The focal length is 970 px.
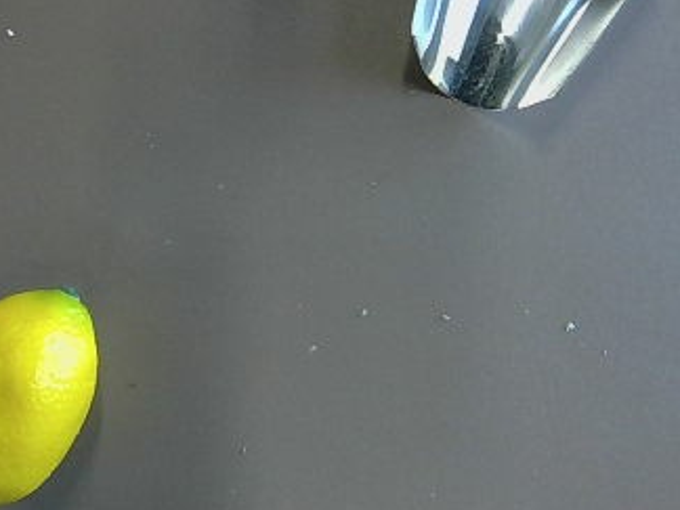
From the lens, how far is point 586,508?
423mm

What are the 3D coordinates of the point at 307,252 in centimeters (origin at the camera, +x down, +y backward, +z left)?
(-0.1, -42.4, 1.4)

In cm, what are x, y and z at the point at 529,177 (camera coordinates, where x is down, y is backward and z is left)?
(-3.4, -43.1, -8.2)

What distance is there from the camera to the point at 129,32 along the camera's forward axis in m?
0.426

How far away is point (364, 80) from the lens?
43.0cm

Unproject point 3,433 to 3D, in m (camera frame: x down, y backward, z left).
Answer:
(0.066, -0.355, 0.124)

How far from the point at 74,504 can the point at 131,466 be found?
1.12 inches

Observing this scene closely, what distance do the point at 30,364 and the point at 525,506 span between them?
21.1 centimetres

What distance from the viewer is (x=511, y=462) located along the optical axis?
42.2 cm

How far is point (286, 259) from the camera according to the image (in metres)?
0.423

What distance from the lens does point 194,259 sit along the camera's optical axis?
42.1 cm

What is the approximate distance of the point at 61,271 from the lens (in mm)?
418

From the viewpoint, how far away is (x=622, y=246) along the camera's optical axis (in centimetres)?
43.1

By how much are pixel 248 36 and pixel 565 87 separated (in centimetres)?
14.2

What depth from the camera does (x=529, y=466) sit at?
0.422 metres

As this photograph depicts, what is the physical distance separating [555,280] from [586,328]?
2.4cm

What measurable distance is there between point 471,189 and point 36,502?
9.03 inches

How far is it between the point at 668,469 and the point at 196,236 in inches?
8.67
